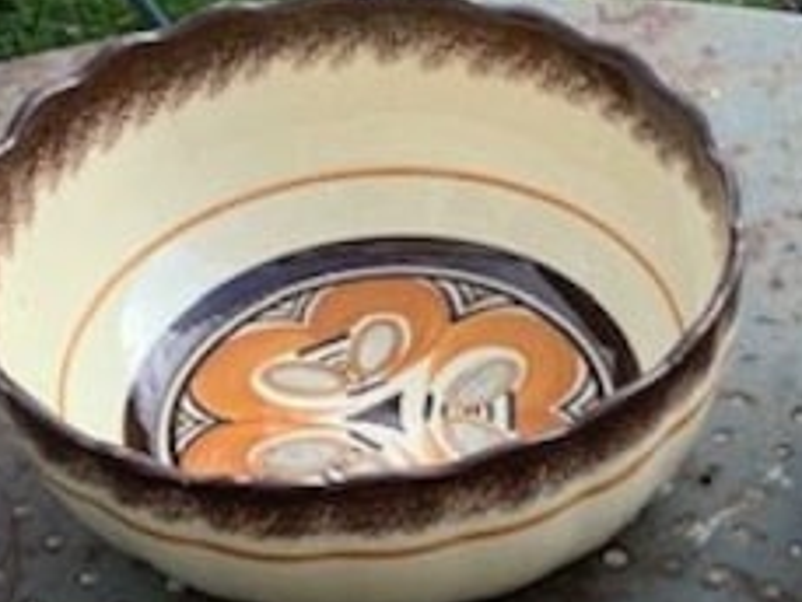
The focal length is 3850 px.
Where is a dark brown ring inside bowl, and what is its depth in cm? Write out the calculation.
Pixel: (372, 362)
Edges: (127, 397), (618, 330)
Size in the image = √((618 - 127)² + (397 - 330)²) = 496 px
Physical size ≈ 14.3 cm
Distance = focal length × physical size / size in the image = 3850 × 14.3 / 496 = 111.0 cm
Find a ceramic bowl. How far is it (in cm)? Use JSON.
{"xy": [351, 292], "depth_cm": 112.8}
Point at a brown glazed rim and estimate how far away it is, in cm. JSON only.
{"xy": [299, 26], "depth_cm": 110.7}
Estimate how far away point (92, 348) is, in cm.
108.6
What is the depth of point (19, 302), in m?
1.062
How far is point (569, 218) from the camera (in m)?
1.119
